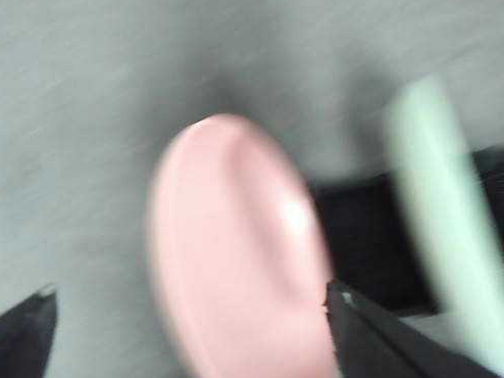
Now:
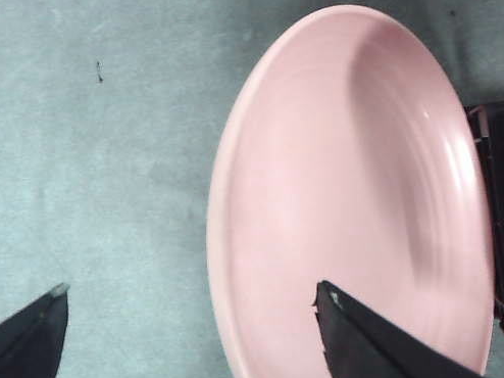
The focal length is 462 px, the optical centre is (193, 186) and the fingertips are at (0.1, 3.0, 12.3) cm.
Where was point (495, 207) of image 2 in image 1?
[331, 243]
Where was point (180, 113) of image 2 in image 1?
[103, 195]
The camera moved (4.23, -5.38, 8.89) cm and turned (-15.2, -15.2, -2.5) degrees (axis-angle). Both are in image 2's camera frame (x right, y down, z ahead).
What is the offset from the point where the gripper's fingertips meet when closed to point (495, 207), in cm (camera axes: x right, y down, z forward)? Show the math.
In image 1: (331, 243)
Lens distortion: small
Without the rotation = (331, 243) rotated by (15.2, 15.2, 2.5) degrees = (480, 128)
Parallax in y = 128 - 207 = -79 px
Pixels from centre = 128 - 186 = -58 px
Depth = (focal length * move down - pixels from centre * move ahead) / parallax = (462 * (-5.38) - (-58) * 8.89) / (-79) = (-2485.56 - (-515.62)) / (-79) = -1969.94 / (-79) = 24.9 cm
Right of the camera ≈ 16.1 cm
Down from the camera ≈ 1.1 cm
From the fingertips = (right, down, depth) - fingertips = (16.1, 1.1, 24.9) - (0.1, 3.0, 12.3) = (16.0, -1.9, 12.6) cm
Would the fingertips close on that exact spot? no
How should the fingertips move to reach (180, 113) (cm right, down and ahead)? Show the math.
In image 1: (103, 195)
Lens distortion: small
Without the rotation = (103, 195) rotated by (15.2, 15.2, 2.5) degrees = (229, 69)
Parallax in x = 229 - 180 = 49 px
Pixels from centre = 229 - 193 = 36 px
Depth = (focal length * move right - pixels from centre * move ahead) / parallax = (462 * 4.23 - 36 * 8.89) / 49 = (1954.26 - 320.04) / 49 = 1634.22 / 49 = 33.4 cm
Right of the camera = (x - centre x) * depth / focal length = (180 - 193) * 33.4 / 462 = -0.9 cm
Down from the camera = (y - centre y) * depth / focal length = (113 - 186) * 33.4 / 462 = -5.3 cm
From the fingertips = (right, down, depth) - fingertips = (-0.9, -5.3, 33.4) - (0.1, 3.0, 12.3) = (-1.0, -8.3, 21.1) cm
Would the fingertips close on that exact spot? no
